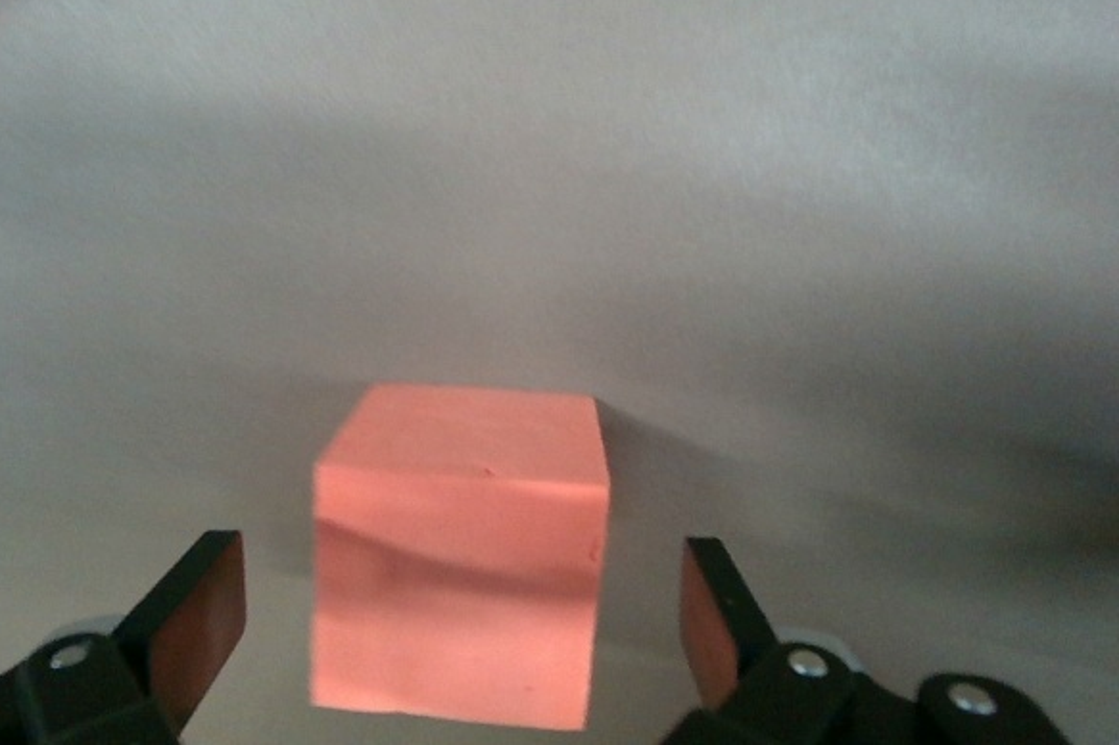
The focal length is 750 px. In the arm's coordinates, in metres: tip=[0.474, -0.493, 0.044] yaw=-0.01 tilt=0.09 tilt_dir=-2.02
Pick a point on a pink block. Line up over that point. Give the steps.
Pink block: pixel (459, 500)
Going straight down, the gripper lands at: (464, 573)
Gap right in the picture ≈ 0.001 m
Gap up in the picture ≈ 0.022 m
Picture right, in the arm's axes = (cos(yaw), sin(yaw)) = (cos(-0.01), sin(-0.01)) = (1.000, -0.010)
Picture up, in the arm's axes = (-sin(yaw), cos(yaw)) = (0.010, 1.000)
Move = gap right × picture right + gap up × picture up = 0.001 × (1.000, -0.010) + 0.022 × (0.010, 1.000) = (0.001, 0.022) m
Goal = tip + move = (0.474, -0.493) + (0.001, 0.022) = (0.475, -0.471) m
Distance to move = √(0.001² + 0.022²) = 0.022 m
Already lined up (within 0.02 m)? 0.022 ≥ 0.02, so no
